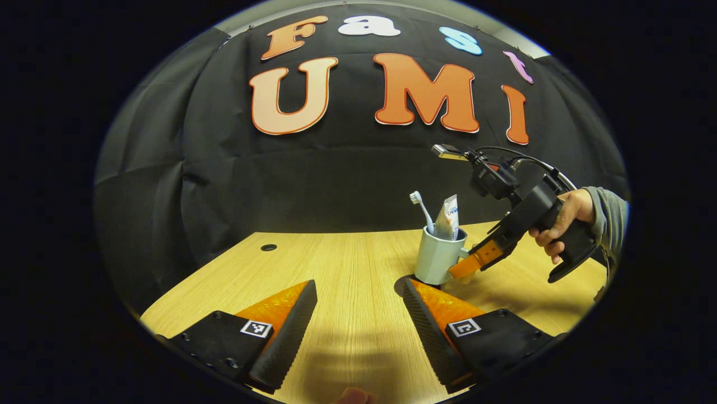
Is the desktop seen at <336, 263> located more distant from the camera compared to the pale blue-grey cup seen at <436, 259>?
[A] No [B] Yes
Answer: B
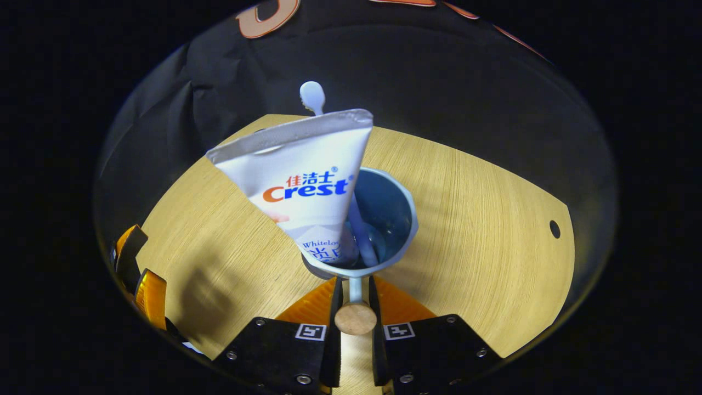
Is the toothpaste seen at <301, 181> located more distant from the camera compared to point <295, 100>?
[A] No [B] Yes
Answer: A
